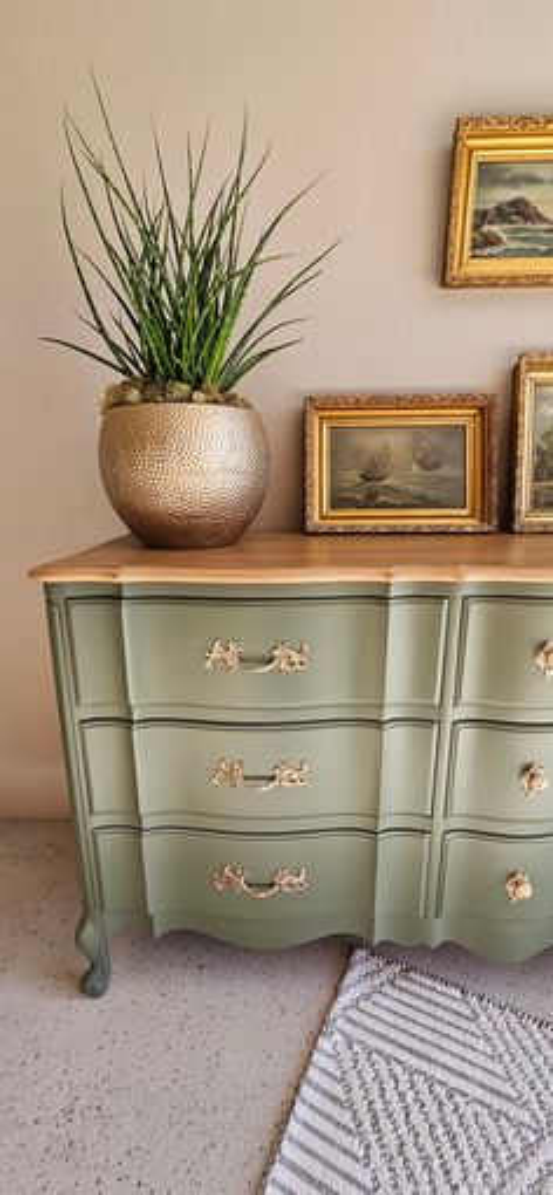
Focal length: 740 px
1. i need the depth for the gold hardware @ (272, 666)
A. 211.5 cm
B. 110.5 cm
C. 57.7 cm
B
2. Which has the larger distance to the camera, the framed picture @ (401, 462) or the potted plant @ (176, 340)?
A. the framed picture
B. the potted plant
A
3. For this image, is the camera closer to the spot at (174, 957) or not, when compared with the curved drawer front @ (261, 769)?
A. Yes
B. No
B
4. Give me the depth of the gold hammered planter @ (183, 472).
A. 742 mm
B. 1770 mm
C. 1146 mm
C
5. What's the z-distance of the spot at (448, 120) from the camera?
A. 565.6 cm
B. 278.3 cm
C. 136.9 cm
C
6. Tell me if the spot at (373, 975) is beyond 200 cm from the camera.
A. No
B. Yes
A
